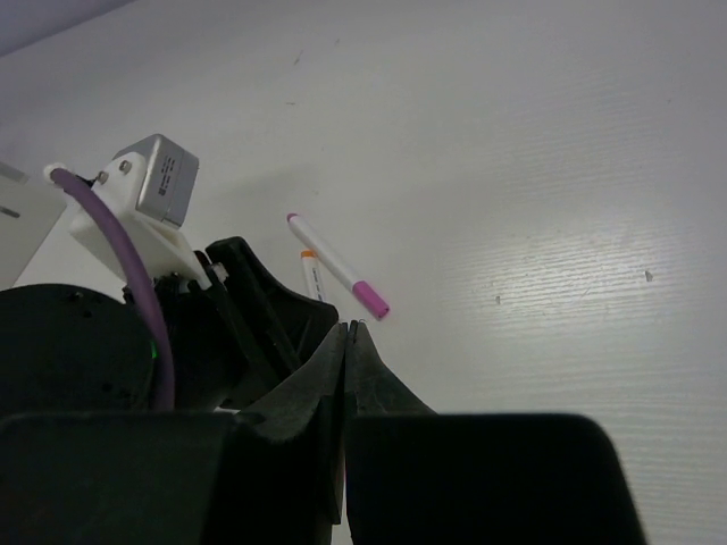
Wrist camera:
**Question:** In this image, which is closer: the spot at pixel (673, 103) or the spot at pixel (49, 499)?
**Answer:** The spot at pixel (49, 499).

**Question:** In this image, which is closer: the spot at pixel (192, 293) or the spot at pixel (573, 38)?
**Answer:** The spot at pixel (192, 293).

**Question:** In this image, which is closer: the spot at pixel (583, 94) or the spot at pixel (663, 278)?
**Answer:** The spot at pixel (663, 278).

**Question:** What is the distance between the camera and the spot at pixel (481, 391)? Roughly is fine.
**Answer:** 0.29 meters.

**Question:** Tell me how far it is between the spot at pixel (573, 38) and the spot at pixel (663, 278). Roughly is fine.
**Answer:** 0.20 meters.

